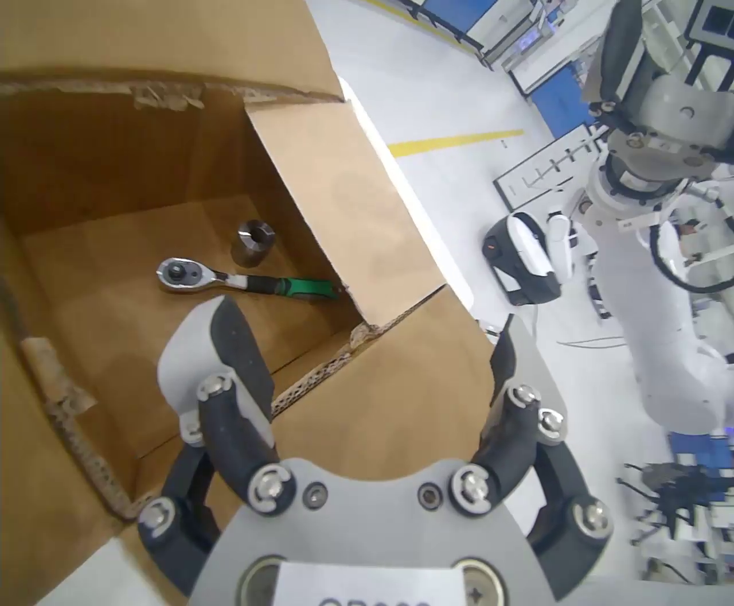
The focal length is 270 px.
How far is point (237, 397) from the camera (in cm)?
7.8
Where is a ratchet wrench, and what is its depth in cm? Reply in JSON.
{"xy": [229, 280], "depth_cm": 29.6}
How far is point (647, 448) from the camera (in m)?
3.00
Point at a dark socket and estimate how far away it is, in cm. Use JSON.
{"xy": [253, 244], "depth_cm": 29.4}
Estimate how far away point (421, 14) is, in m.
2.83
